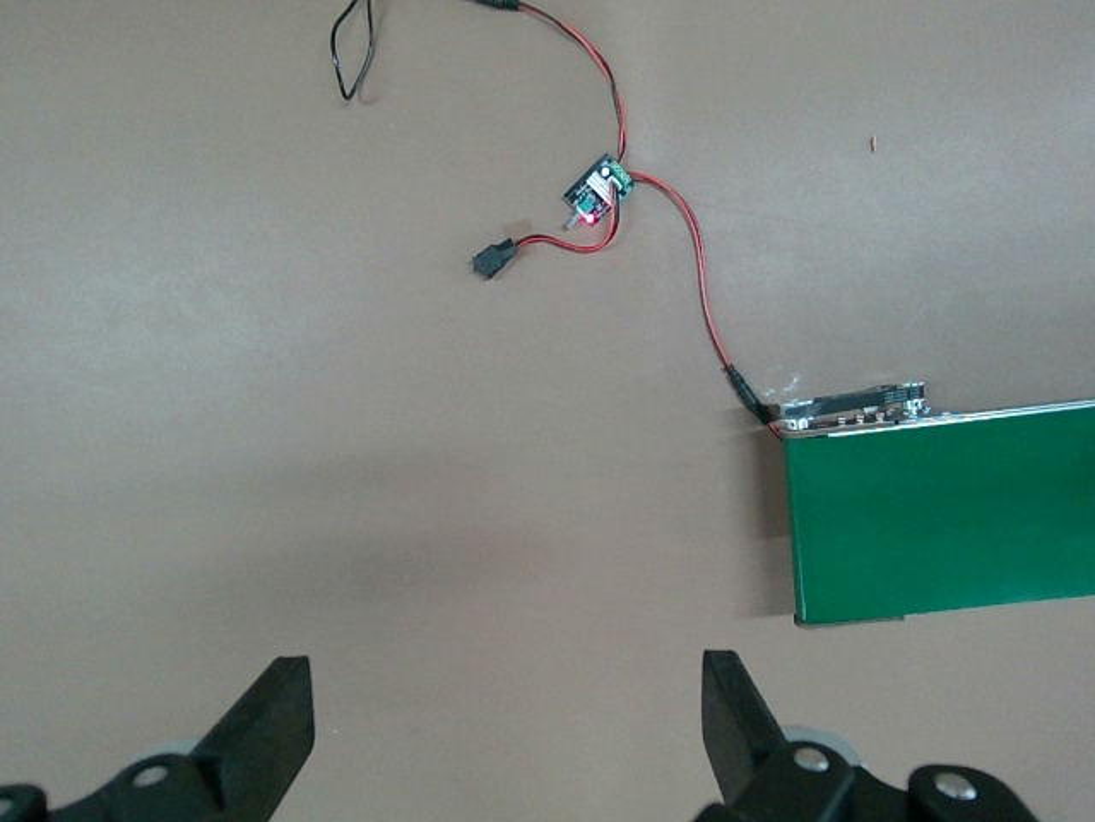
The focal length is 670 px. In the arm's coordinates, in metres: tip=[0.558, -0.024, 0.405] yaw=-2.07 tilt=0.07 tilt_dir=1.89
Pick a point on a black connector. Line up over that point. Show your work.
Black connector: pixel (491, 257)
Where the gripper would land: (565, 422)
Gap right in the image ≈ -0.058 m
Gap up in the image ≈ 0.139 m
Image right, in the arm's axes = (cos(yaw), sin(yaw)) = (cos(-2.07), sin(-2.07)) = (-0.479, -0.878)
Image up, in the arm's axes = (-sin(yaw), cos(yaw)) = (0.878, -0.479)
Move = gap right · image right + gap up · image up = -0.058 · (-0.479, -0.878) + 0.139 · (0.878, -0.479) = (0.150, -0.016) m
New position = tip + move = (0.558, -0.024) + (0.150, -0.016) = (0.708, -0.040) m
Distance to move = √(0.150² + (-0.016)²) = 0.151 m
Already lined up (within 0.02 m)? 0.151 ≥ 0.02, so no
